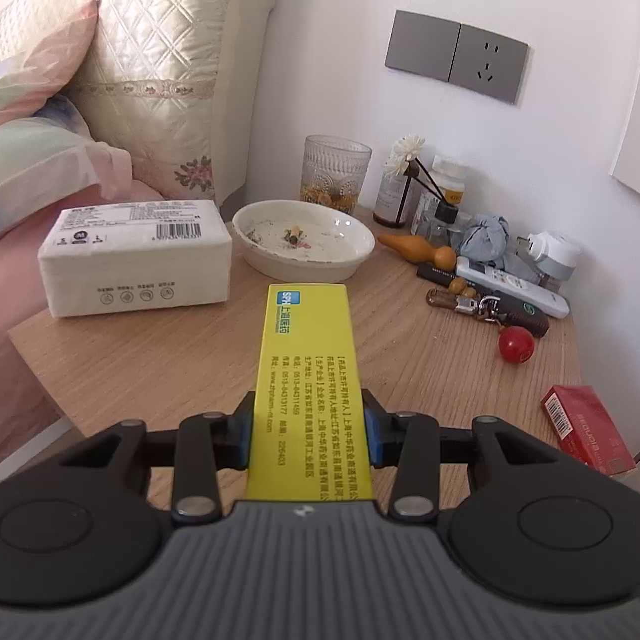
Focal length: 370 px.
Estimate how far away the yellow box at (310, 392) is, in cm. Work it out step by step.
Physical size ≈ 3.5 cm
Endpoints: (255, 392), (361, 392)
Size in the image = 361 − 255 = 106 px
Depth = focal length × physical size ÷ size in the image = 370 × 3.5 ÷ 106 = 12.2 cm
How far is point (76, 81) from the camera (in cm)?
47.4
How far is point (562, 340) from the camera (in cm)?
31.2
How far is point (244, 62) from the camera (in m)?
0.429
